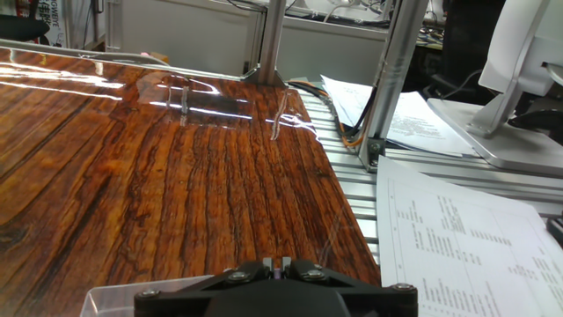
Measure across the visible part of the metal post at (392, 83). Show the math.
Actual span ≈ 3.2 cm
Endpoints: (378, 79), (402, 86)
Apparent span = √((402 − 378)² + (86 − 79)²) = 25 px
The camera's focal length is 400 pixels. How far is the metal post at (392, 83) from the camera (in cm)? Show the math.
Depth = focal length × actual span ÷ apparent span = 400 × 3.2 ÷ 25 = 51.2 cm
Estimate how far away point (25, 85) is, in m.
0.579
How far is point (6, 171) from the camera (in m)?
0.397
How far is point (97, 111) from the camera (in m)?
0.551
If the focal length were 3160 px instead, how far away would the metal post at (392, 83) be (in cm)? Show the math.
Depth = focal length × actual span ÷ apparent span = 3160 × 3.2 ÷ 25 = 404.5 cm
